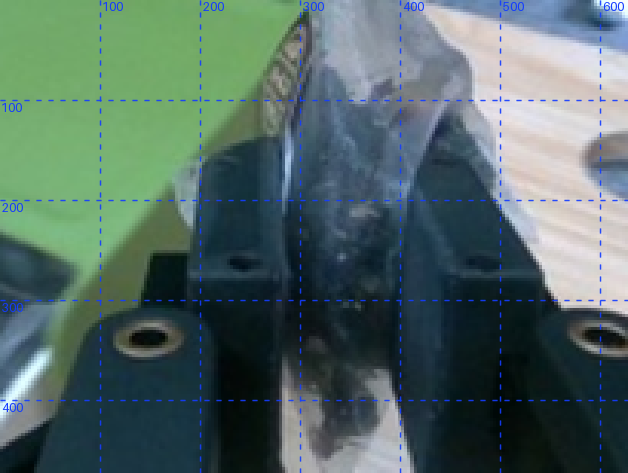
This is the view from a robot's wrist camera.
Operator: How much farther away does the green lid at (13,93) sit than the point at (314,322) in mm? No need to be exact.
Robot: 126 mm.
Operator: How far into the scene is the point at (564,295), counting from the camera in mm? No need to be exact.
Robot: 332 mm.
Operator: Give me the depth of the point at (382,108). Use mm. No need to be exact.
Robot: 93 mm.
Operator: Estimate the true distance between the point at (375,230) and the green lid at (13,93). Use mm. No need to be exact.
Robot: 160 mm.
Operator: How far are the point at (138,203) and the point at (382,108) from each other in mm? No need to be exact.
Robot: 103 mm.
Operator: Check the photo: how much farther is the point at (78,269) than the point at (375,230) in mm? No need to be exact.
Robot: 79 mm.
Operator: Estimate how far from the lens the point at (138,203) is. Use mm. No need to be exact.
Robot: 185 mm.
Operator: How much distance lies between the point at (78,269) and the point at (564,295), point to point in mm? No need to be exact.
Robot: 217 mm.
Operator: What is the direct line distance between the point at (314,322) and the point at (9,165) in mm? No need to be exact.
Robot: 132 mm.
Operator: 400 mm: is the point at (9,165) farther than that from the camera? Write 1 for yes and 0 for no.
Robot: 0
